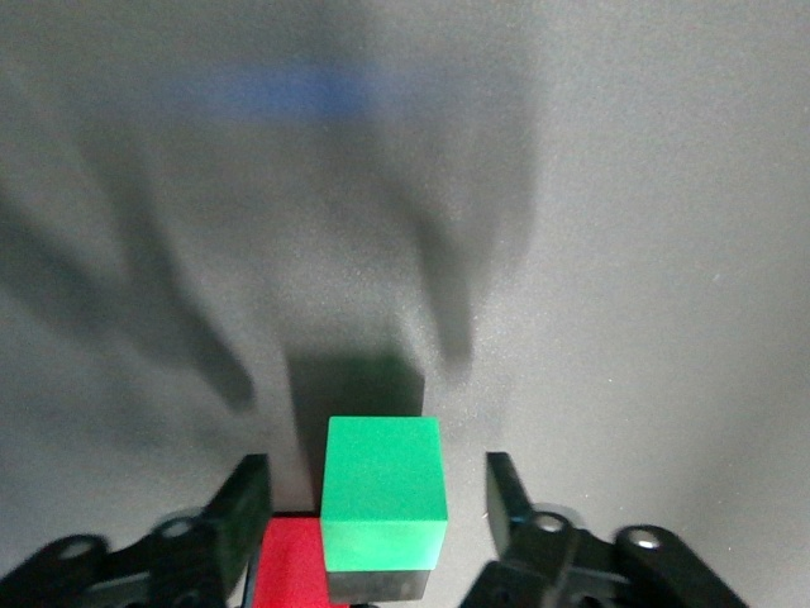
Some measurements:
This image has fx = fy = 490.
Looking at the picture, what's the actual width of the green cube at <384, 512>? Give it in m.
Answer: It measures about 0.032 meters.
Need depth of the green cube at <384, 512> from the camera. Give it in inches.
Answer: Roughly 4.8 inches.
